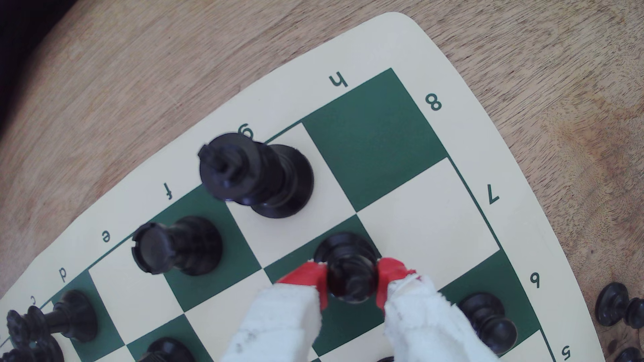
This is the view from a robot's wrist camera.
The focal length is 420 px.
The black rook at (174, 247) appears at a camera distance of 4 inches.
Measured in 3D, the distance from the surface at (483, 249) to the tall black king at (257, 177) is 3 inches.
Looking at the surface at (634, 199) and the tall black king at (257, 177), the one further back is the surface at (634, 199).
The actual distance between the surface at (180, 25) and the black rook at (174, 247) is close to 4 inches.
